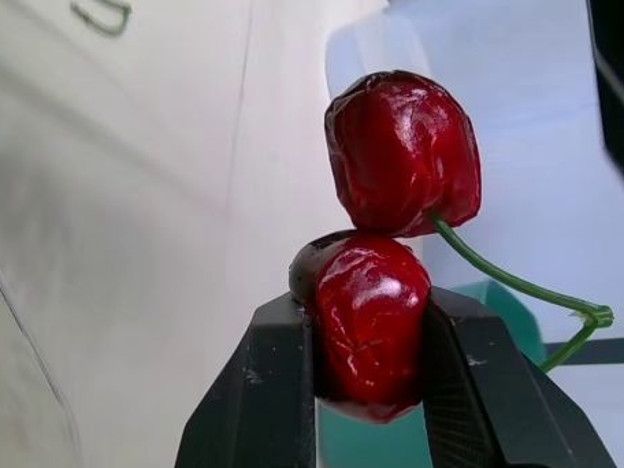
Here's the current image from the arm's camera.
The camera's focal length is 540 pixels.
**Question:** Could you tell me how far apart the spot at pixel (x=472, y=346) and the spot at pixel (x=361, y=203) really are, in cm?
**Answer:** ~3.4 centimetres

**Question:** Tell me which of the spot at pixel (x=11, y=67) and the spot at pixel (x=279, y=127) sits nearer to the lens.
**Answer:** The spot at pixel (x=11, y=67), by the look of it.

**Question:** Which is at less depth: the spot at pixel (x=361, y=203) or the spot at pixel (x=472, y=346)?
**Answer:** The spot at pixel (x=472, y=346) is the nearer one.

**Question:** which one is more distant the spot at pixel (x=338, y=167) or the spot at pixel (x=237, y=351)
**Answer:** The more distant is the spot at pixel (x=338, y=167).

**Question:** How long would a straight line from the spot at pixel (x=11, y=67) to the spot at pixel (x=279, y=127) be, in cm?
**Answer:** Roughly 23.9 centimetres in a straight line.

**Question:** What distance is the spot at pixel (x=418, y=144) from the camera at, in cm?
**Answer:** I'd estimate 8.9 centimetres.

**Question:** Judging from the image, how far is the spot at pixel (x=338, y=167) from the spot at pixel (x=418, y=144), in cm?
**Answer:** About 1.6 centimetres.

